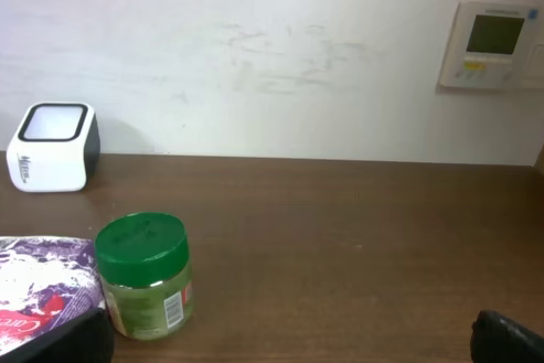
If I exchange the positions of the green-capped jar and the purple-and-white packet at pixel (18, 281), which way does the purple-and-white packet at pixel (18, 281) travel in this photo, left or right? Answer: right
Would nudging the purple-and-white packet at pixel (18, 281) rightward in the camera's view give it more room from the green-capped jar? Answer: no
